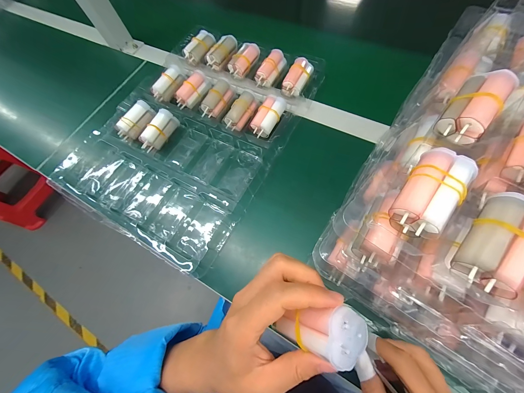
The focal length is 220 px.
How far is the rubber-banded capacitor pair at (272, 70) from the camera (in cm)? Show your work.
Endpoints: (281, 50), (259, 86)
Real size ≈ 7.2 cm
Size in the image = √((281 − 259)² + (86 − 50)²) = 42 px
Depth = focal length × real size ÷ size in the image = 220 × 7.2 ÷ 42 = 37.7 cm
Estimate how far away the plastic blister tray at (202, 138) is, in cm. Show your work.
Endpoints: (316, 58), (180, 271)
Real size ≈ 40.3 cm
Size in the image = √((316 − 180)² + (271 − 58)²) = 253 px
Depth = focal length × real size ÷ size in the image = 220 × 40.3 ÷ 253 = 35.0 cm
